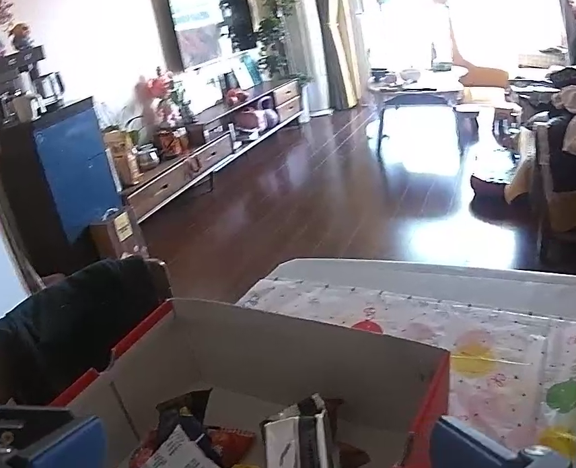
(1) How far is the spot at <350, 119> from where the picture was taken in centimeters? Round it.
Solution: Around 471 cm
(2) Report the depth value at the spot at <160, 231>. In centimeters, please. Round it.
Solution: Around 294 cm
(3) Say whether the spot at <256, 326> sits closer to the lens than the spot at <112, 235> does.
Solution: Yes
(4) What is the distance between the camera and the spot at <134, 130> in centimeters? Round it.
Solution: Around 299 cm
